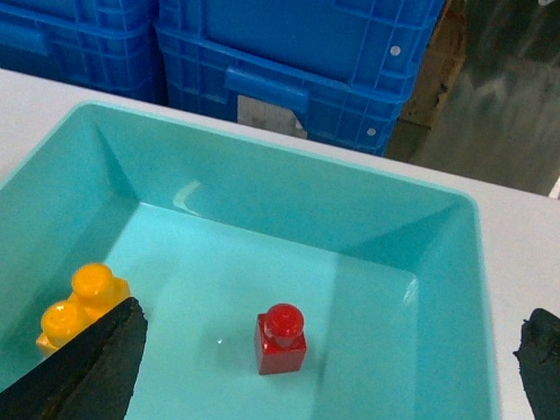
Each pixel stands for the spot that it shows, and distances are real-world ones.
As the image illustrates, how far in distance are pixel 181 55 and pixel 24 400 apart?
55.0 centimetres

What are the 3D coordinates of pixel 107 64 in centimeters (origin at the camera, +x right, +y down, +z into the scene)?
(-21.2, -17.8, 56.4)

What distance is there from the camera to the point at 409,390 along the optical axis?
338 mm

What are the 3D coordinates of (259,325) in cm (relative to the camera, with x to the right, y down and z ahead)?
(-1.5, 8.2, 31.9)

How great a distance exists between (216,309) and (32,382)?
29.3 cm

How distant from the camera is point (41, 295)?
347mm

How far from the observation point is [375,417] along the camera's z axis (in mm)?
321

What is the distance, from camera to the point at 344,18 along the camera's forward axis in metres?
0.475

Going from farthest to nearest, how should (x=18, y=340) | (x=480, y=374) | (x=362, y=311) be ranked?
(x=362, y=311) > (x=18, y=340) > (x=480, y=374)

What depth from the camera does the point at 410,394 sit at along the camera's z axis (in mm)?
335

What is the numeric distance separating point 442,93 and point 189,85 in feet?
1.965

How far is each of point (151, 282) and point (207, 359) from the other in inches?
3.20

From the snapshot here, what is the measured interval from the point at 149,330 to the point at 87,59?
0.381 metres

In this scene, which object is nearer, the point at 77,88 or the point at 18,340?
the point at 18,340

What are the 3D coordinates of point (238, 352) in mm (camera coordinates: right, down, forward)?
(-31, 108, 340)

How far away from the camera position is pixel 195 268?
1.266 ft

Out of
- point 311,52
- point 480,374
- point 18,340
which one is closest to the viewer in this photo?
point 480,374

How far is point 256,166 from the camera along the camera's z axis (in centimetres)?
36.5

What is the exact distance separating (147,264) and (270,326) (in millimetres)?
137

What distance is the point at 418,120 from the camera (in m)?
1.017

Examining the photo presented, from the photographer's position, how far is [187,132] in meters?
0.357

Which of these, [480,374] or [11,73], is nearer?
[480,374]

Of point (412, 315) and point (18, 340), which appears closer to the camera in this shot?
point (18, 340)
